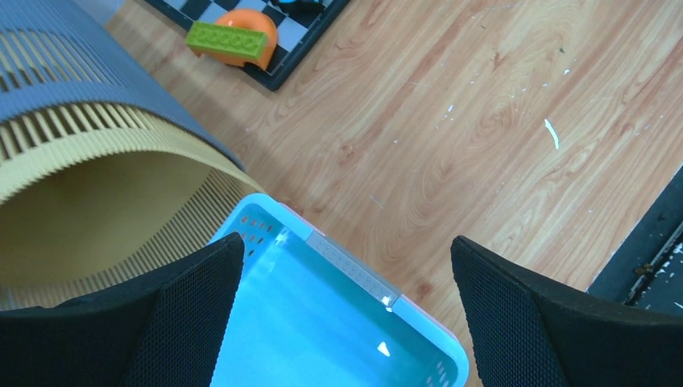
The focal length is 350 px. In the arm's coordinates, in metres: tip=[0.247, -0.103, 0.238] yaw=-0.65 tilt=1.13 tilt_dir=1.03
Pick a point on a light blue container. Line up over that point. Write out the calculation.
Light blue container: pixel (328, 328)
Spot straight below the gripper: (397, 266)
Offset right in the image ≈ -0.069 m
Offset up in the image ≈ -0.063 m
Image right, in the arm's axes = (cos(yaw), sin(yaw)) = (cos(-0.65), sin(-0.65)) = (0.796, -0.605)
Image up, in the arm's axes = (-sin(yaw), cos(yaw)) = (0.605, 0.796)
Move = offset right × image right + offset up × image up = -0.069 × (0.796, -0.605) + (-0.063) × (0.605, 0.796) = (-0.093, -0.008) m
New position = tip + move = (0.247, -0.103) + (-0.093, -0.008) = (0.154, -0.111) m
Length of the move = √((-0.093)² + (-0.008)²) = 0.093 m
Lined up to begin with (within 0.02 m)? 0.093 ≥ 0.02, so no
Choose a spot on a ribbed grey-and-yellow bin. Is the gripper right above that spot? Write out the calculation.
Ribbed grey-and-yellow bin: pixel (124, 185)
Spot straight below the gripper: (397, 266)
Offset right in the image ≈ -0.331 m
Offset up in the image ≈ 0.093 m
Image right, in the arm's axes = (cos(yaw), sin(yaw)) = (cos(-0.65), sin(-0.65)) = (0.796, -0.605)
Image up, in the arm's axes = (-sin(yaw), cos(yaw)) = (0.605, 0.796)
Move = offset right × image right + offset up × image up = -0.331 × (0.796, -0.605) + 0.093 × (0.605, 0.796) = (-0.207, 0.274) m
New position = tip + move = (0.247, -0.103) + (-0.207, 0.274) = (0.040, 0.171) m
Length of the move = √((-0.207)² + 0.274²) = 0.343 m
Lined up (within 0.02 m)? 0.343 ≥ 0.02, so no
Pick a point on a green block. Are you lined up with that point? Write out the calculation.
Green block: pixel (219, 39)
Spot straight below the gripper: (397, 266)
Offset right in the image ≈ -0.194 m
Offset up in the image ≈ 0.252 m
Image right, in the arm's axes = (cos(yaw), sin(yaw)) = (cos(-0.65), sin(-0.65)) = (0.796, -0.605)
Image up, in the arm's axes = (-sin(yaw), cos(yaw)) = (0.605, 0.796)
Move = offset right × image right + offset up × image up = -0.194 × (0.796, -0.605) + 0.252 × (0.605, 0.796) = (-0.002, 0.318) m
New position = tip + move = (0.247, -0.103) + (-0.002, 0.318) = (0.245, 0.215) m
Length of the move = √((-0.002)² + 0.318²) = 0.318 m
Lined up (within 0.02 m)? 0.318 ≥ 0.02, so no
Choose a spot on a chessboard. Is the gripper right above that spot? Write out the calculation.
Chessboard: pixel (302, 27)
Spot straight below the gripper: (397, 266)
Offset right in the image ≈ -0.107 m
Offset up in the image ≈ 0.282 m
Image right, in the arm's axes = (cos(yaw), sin(yaw)) = (cos(-0.65), sin(-0.65)) = (0.796, -0.605)
Image up, in the arm's axes = (-sin(yaw), cos(yaw)) = (0.605, 0.796)
Move = offset right × image right + offset up × image up = -0.107 × (0.796, -0.605) + 0.282 × (0.605, 0.796) = (0.085, 0.289) m
New position = tip + move = (0.247, -0.103) + (0.085, 0.289) = (0.332, 0.186) m
Length of the move = √(0.085² + 0.289²) = 0.301 m
Lined up (within 0.02 m)? 0.301 ≥ 0.02, so no
